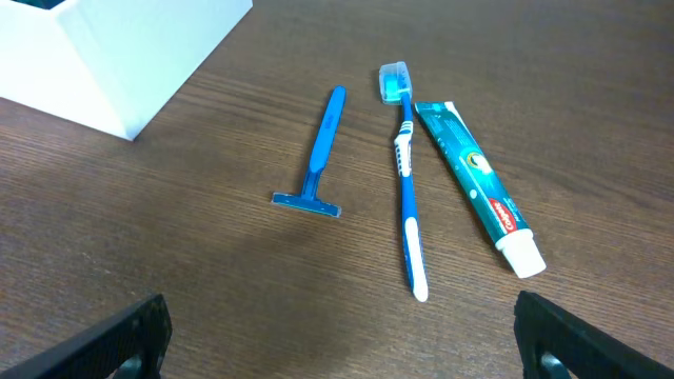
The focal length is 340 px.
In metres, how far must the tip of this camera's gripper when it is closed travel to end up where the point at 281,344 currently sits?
0.096

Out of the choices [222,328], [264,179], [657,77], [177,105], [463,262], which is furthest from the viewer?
[657,77]

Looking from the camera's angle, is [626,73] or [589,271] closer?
[589,271]

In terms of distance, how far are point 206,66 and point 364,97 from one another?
0.134m

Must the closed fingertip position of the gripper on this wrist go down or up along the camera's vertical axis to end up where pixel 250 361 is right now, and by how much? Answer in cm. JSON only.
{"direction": "down", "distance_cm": 5.2}

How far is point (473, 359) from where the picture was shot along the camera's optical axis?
0.583 feet

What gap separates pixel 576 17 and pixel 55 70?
1.584 feet

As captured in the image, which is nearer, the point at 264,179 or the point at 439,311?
the point at 439,311

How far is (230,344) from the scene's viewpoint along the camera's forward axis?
17.3 cm

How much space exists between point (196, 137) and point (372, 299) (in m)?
0.163

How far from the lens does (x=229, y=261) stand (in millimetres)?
196

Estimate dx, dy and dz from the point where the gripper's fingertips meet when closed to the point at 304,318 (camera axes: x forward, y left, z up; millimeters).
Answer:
(88, 15, -35)

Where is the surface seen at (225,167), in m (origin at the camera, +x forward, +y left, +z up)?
(0.231, 0.073, 0.014)

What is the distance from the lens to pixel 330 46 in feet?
1.022

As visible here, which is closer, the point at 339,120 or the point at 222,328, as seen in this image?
the point at 222,328

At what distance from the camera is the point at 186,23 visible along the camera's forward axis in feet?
0.815

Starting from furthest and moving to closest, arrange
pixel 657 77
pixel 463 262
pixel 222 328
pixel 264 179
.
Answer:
pixel 657 77 → pixel 264 179 → pixel 463 262 → pixel 222 328

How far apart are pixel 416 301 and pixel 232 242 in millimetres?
112

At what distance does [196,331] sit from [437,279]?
5.33 inches

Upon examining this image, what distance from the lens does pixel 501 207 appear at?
0.673 ft

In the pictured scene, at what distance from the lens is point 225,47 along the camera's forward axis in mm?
300

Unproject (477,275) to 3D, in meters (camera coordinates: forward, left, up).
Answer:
(0.203, -0.086, -0.052)

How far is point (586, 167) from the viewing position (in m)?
0.257

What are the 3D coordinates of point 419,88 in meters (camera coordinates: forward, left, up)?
(0.290, -0.073, 0.084)

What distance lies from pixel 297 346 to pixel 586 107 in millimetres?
307

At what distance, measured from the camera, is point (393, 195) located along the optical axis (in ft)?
0.753

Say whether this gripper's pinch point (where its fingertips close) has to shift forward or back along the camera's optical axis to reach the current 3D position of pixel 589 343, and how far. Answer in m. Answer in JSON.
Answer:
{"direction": "back", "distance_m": 0.028}
